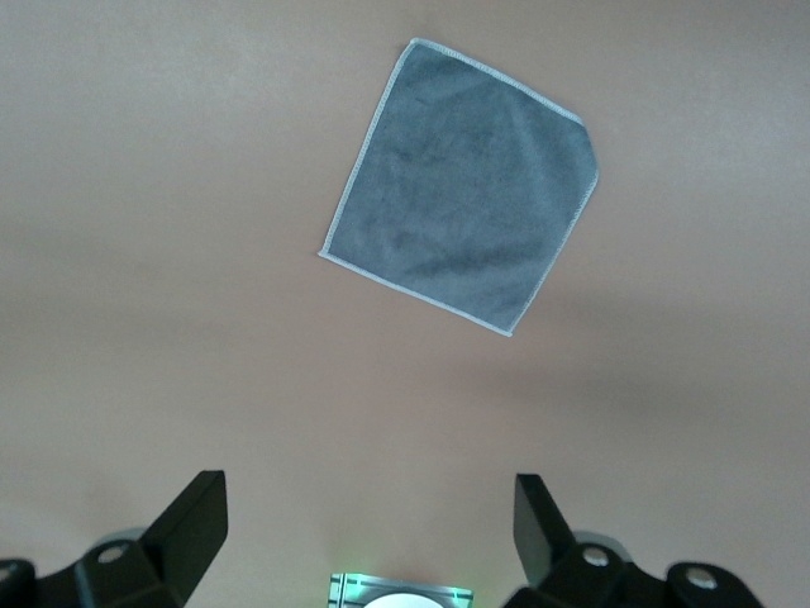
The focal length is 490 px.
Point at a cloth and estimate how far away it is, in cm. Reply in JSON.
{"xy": [473, 176], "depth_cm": 50.8}
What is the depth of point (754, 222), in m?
0.515
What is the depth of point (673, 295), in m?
0.539
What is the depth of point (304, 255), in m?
0.535
